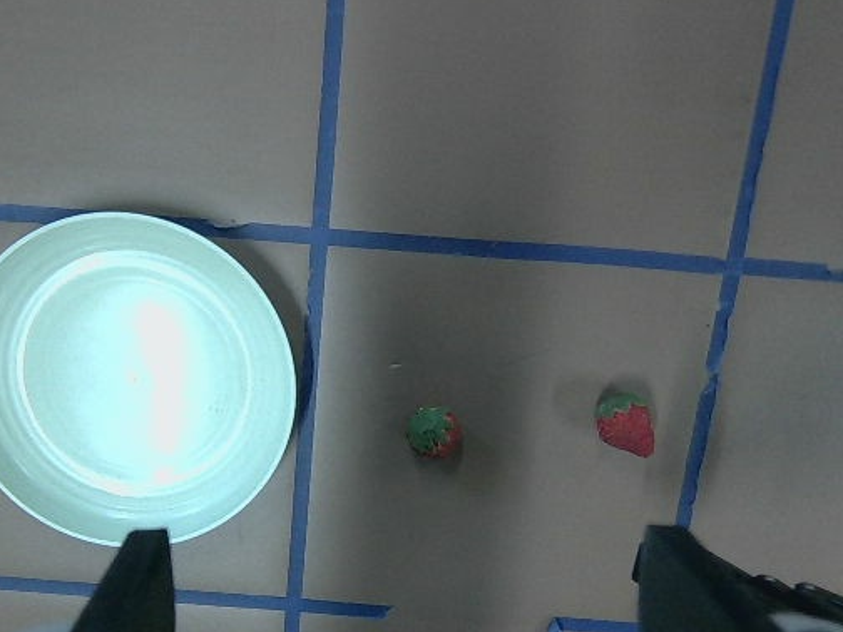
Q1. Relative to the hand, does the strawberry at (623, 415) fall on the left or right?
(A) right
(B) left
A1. (A) right

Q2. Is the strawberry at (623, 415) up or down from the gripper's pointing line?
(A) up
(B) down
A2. (B) down

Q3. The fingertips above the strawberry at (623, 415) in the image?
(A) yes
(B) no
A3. (B) no

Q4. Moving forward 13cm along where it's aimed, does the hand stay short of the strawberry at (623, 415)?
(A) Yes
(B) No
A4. (A) Yes

